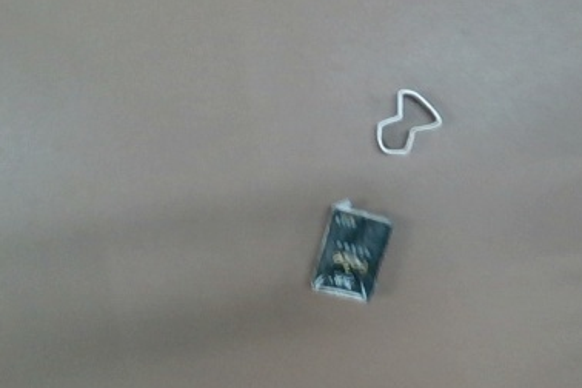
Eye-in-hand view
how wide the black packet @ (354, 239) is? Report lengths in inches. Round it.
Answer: I'd estimate 2 in.
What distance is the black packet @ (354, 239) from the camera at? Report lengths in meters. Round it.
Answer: 0.52 m.
